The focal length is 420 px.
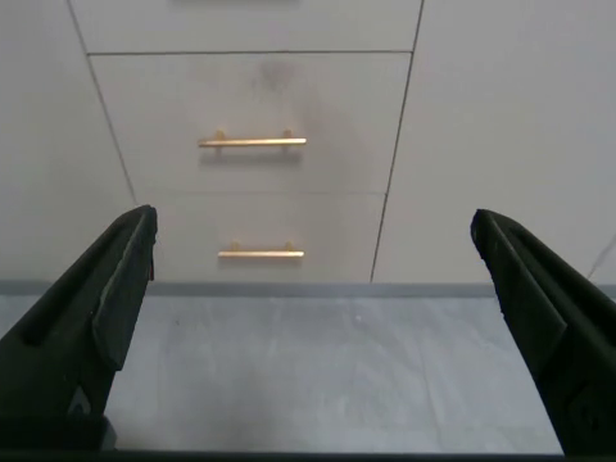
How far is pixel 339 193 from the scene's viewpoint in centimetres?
70.7

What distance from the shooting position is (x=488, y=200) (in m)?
0.74

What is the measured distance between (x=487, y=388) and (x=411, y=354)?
14.7 centimetres

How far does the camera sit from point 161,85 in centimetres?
55.3

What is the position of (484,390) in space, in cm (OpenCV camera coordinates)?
(33.0, 30.0, 79.8)

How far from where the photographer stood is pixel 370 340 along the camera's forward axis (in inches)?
33.90

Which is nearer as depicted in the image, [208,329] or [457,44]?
[457,44]

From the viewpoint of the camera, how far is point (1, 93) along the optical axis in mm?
548

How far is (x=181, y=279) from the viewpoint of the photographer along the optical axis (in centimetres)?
85.0

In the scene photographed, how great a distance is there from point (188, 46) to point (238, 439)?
64.0cm

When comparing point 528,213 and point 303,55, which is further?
point 528,213

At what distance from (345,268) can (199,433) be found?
1.348ft

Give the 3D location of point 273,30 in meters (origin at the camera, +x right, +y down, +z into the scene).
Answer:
(-0.043, -0.249, 0.512)

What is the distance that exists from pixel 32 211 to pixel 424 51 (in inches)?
26.96

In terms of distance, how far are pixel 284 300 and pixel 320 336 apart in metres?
0.12

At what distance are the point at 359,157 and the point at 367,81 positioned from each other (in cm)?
12.5

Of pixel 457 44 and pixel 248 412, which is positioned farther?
pixel 248 412

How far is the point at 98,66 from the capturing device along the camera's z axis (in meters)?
0.53

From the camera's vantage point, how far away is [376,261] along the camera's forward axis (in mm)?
843

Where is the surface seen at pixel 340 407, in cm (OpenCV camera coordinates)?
(5.9, 32.6, 77.3)

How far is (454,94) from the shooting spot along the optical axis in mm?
592
